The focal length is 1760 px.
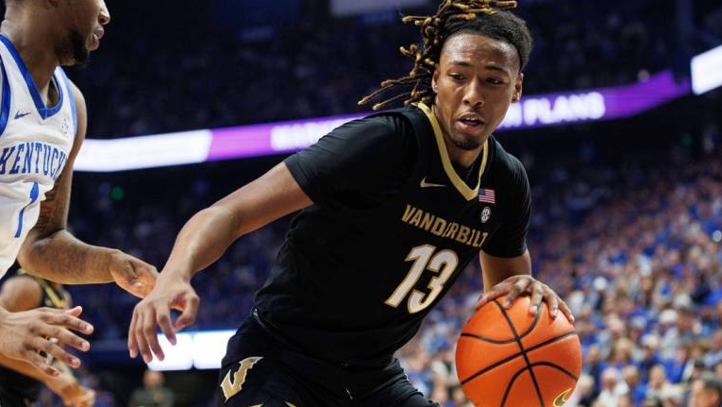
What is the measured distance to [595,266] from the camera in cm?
2716

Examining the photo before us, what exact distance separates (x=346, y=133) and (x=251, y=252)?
36.0 meters

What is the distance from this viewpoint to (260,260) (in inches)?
1599

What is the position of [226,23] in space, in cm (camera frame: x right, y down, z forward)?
(-359, -479, 4675)

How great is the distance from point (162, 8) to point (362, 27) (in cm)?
830

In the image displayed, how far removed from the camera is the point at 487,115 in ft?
19.3

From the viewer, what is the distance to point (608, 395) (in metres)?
16.4

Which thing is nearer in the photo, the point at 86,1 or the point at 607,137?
the point at 86,1

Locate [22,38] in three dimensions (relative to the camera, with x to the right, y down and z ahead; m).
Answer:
(-1.11, -0.54, 5.76)

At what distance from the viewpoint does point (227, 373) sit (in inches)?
225

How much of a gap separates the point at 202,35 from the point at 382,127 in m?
43.4

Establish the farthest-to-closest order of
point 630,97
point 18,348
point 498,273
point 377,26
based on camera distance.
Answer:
point 377,26 → point 630,97 → point 498,273 → point 18,348

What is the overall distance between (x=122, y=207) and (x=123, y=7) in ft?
18.8

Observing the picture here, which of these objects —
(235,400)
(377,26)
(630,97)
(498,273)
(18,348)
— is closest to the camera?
(18,348)

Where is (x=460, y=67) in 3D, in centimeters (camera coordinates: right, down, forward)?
(33, -46, 593)

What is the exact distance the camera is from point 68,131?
615 cm

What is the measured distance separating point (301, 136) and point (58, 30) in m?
33.0

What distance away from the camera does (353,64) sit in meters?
42.3

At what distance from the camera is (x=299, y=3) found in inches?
1793

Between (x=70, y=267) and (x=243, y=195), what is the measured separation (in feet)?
5.19

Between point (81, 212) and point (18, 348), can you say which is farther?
point (81, 212)

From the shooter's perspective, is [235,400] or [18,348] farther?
[235,400]

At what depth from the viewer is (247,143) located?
133 ft
